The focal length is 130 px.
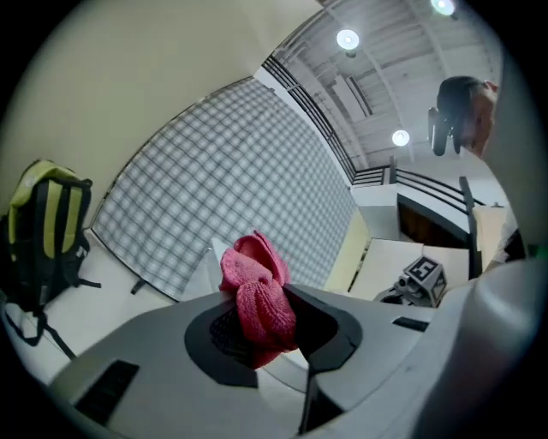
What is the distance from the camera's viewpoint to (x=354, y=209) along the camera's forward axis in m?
1.591

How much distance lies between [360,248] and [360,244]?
0.056m

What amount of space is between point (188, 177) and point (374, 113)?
498.9 cm

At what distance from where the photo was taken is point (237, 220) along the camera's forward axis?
0.758 m

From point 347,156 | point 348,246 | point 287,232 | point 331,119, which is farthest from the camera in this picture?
point 331,119

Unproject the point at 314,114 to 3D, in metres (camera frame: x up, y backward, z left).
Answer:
(2.314, -2.363, -0.905)

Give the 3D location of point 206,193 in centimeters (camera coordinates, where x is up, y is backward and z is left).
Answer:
(14.2, -68.0, 38.1)

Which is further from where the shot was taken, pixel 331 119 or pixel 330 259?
pixel 331 119

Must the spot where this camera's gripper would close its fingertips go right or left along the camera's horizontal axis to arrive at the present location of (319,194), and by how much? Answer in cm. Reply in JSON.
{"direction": "right", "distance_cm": 41.7}

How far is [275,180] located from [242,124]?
0.471 meters

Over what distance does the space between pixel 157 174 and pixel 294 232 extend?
99.2cm

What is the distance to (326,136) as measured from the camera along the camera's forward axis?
101.91 inches

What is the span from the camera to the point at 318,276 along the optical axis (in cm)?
119.9

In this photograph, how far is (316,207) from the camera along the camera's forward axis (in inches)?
44.70

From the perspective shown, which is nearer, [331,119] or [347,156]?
[347,156]

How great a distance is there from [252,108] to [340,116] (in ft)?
13.844

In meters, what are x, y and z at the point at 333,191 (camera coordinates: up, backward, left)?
(0.282, -1.286, -0.629)

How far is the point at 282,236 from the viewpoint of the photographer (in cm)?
93.5

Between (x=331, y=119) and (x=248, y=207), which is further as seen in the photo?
(x=331, y=119)

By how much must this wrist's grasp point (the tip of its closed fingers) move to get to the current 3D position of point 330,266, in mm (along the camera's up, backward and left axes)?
(-472, -1198, -606)

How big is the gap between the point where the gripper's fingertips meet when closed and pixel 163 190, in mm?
792

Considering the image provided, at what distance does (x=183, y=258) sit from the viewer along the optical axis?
61.1cm

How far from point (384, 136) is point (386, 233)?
3.194m

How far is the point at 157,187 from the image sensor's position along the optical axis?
55.8 centimetres

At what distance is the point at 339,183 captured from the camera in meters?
1.355

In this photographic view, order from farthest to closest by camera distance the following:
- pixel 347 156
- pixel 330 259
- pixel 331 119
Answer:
pixel 331 119, pixel 347 156, pixel 330 259

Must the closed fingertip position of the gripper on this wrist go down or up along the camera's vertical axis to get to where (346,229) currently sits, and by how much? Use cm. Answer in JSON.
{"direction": "down", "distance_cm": 8.3}
